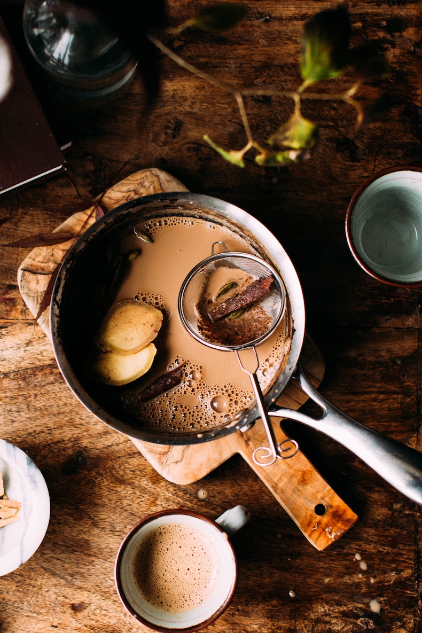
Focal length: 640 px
dist the sliced ginger piece near <129, 327> to the strainer metal handle near <266, 421> ... 0.124 m
depth to the sliced ginger piece near <129, 327> ... 0.469 m
camera-nearest of the strainer metal handle near <266, 421> and pixel <228, 248> ... The strainer metal handle near <266, 421>
measured distance the olive wood cutting board near <213, 452> to pixel <27, 336> ... 0.167 m
camera-to-fine mesh strainer near <247, 333> distance ... 0.478 m
the olive wood cutting board near <213, 452> z distance from camera ... 0.476 m
